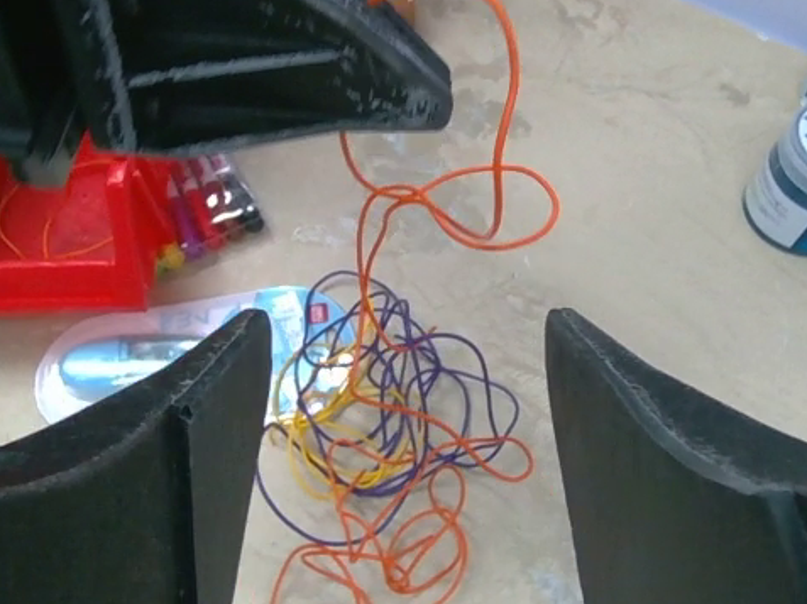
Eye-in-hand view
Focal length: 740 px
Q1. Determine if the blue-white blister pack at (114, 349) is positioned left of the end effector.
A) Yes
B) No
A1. A

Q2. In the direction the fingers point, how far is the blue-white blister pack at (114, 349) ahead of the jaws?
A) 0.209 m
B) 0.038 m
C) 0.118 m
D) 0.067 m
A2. C

